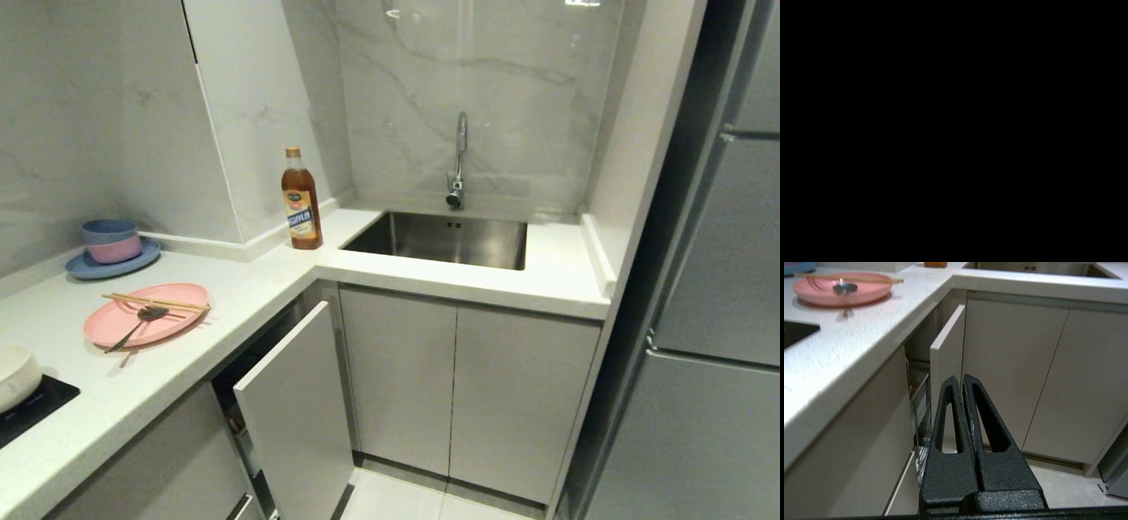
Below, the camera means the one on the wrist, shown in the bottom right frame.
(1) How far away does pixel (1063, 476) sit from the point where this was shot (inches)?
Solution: 43.8in, roughly.
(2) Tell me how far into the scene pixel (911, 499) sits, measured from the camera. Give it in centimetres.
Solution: I'd say 76.2cm.
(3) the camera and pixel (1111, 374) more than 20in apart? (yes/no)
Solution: Yes
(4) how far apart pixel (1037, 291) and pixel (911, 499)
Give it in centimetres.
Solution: I'd say 75.4cm.
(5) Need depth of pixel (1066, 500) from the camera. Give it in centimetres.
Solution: I'd estimate 102.9cm.
